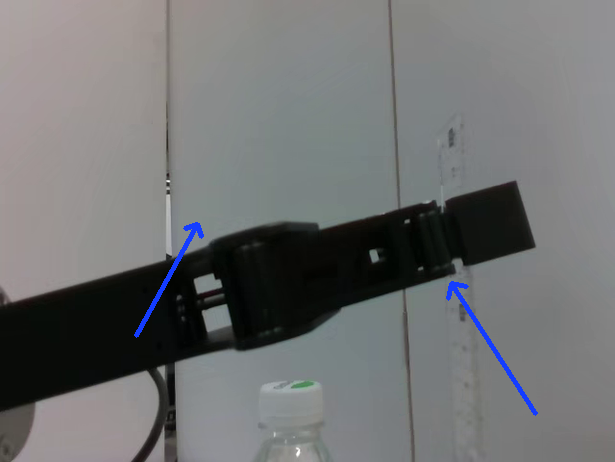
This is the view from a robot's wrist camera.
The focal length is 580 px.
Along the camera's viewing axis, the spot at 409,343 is 54.2 centimeters out.
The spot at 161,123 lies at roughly 85.6 centimeters from the camera.
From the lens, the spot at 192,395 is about 80.1 centimeters away.
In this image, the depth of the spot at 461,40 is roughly 51.6 centimeters.
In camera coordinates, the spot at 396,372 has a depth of 55.3 centimeters.
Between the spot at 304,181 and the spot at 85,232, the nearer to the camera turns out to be the spot at 304,181.
